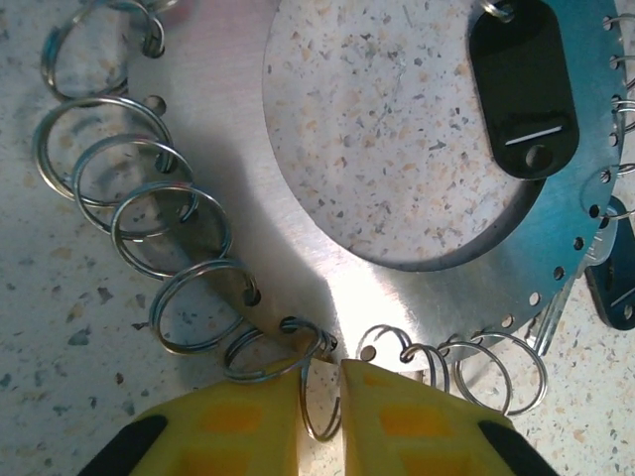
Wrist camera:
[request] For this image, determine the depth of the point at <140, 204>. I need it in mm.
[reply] Around 81mm
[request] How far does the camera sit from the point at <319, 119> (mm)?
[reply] Around 93mm
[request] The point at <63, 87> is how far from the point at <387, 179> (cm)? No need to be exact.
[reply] Around 7cm
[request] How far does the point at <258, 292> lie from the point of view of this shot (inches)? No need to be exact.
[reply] Around 4in
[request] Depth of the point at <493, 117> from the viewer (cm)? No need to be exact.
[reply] Around 11cm
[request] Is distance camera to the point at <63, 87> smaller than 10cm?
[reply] Yes
